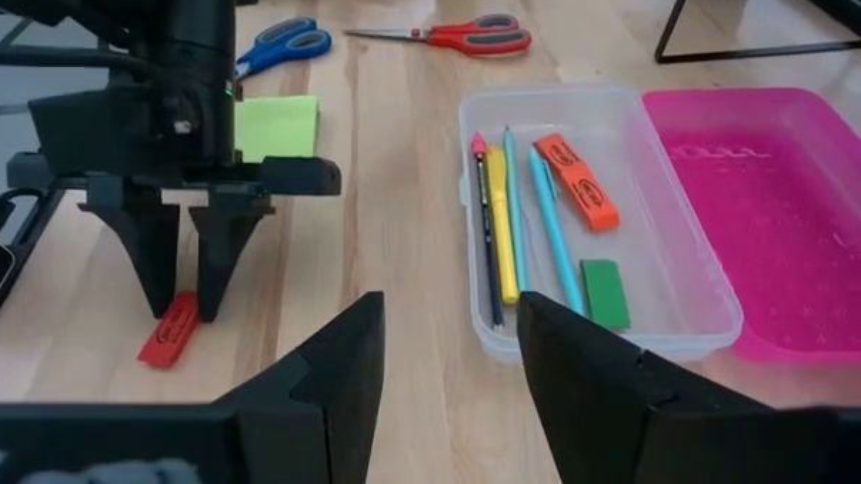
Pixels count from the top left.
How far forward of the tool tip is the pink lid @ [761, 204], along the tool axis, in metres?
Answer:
approx. 0.211 m
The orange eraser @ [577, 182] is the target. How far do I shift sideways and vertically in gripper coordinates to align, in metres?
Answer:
right by 0.111 m, down by 0.029 m
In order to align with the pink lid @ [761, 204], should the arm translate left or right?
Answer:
right
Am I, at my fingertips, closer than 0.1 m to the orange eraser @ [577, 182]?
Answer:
no
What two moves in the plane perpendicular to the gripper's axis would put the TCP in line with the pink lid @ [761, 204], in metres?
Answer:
right by 0.239 m, down by 0.042 m
